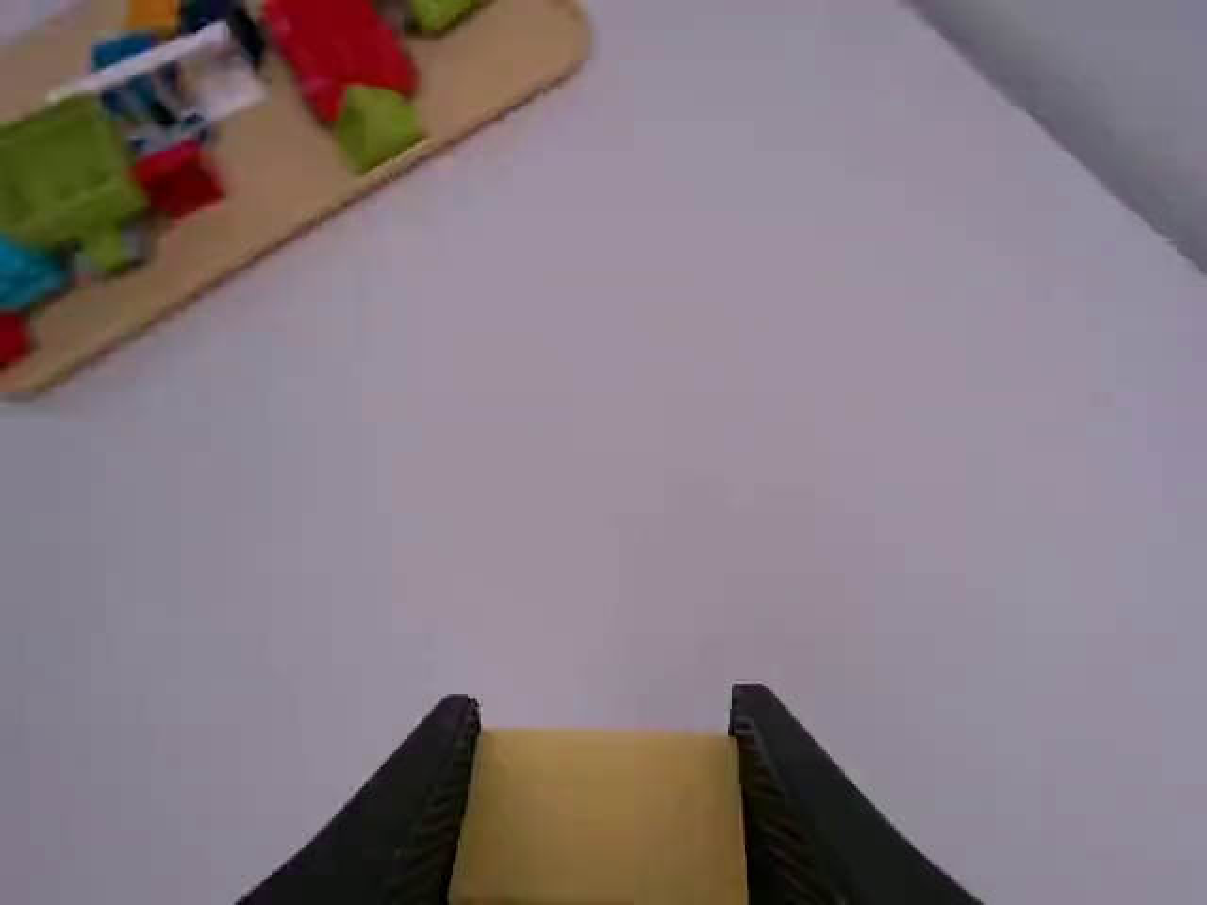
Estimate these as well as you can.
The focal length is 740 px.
Is the width of the small green block at (x=378, y=123) above 3 cm? Answer in JSON.
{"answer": true}
Find the distance between the red vehicle at (x=349, y=46) and the small green block at (x=378, y=123). In cm, please. Answer in JSON.
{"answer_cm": 5.4}
What's the distance to the small green block at (x=378, y=123) from the camera position, in cm? Answer in JSON.
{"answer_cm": 37.4}
